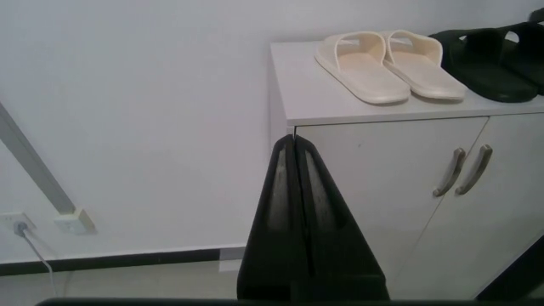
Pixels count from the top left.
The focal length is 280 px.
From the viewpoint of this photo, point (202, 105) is 51 centimeters away.
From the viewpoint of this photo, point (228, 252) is 80 centimeters away.
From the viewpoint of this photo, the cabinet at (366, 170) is 32 centimeters away.
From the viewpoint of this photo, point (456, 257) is 49 centimeters away.
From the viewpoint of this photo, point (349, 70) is 32 centimeters away.
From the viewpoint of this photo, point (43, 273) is 78 centimeters away.
